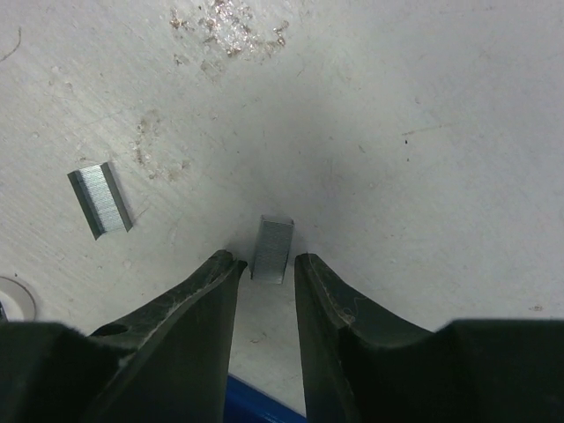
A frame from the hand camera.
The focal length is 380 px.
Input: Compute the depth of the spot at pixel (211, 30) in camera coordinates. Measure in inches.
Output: About 4.9 inches.
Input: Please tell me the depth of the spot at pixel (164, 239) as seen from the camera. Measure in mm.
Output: I'd estimate 147 millimeters.
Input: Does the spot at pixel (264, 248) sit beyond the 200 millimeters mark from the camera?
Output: No
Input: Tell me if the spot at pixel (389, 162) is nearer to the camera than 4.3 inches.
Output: No
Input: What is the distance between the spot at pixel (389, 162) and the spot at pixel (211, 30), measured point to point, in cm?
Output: They're about 7.8 centimeters apart.
